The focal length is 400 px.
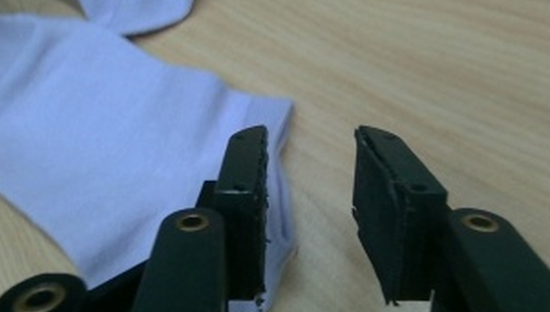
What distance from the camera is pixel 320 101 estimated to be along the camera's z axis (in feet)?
0.52

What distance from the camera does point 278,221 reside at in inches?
5.31

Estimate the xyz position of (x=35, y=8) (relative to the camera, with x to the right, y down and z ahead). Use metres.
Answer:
(-0.126, -0.078, 0.204)

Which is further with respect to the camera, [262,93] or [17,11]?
[17,11]

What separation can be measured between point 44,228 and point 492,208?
0.502ft

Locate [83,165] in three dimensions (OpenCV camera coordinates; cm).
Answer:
(-7.4, 0.3, 15.4)

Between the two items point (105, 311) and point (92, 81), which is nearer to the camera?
point (105, 311)

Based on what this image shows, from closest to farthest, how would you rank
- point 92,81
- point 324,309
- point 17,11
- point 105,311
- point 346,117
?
point 105,311
point 324,309
point 346,117
point 92,81
point 17,11

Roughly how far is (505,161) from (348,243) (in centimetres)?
6.3

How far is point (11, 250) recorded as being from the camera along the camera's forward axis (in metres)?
0.14

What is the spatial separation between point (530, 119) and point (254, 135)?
11.0 centimetres

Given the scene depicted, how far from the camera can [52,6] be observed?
8.00 inches

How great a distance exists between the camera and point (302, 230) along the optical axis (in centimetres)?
13.4

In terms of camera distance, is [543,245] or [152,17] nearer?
[543,245]

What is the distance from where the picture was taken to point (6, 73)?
0.18 m

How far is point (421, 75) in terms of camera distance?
0.521ft

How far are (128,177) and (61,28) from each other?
0.09 meters

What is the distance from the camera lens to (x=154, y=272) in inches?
2.34

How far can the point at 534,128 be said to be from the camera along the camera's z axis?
5.61 inches

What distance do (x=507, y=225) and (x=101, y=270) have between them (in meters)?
0.11

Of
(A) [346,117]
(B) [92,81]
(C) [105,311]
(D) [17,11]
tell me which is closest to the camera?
(C) [105,311]

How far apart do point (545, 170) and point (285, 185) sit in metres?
0.09

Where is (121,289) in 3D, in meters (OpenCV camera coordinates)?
(-0.025, 0.022, 0.066)
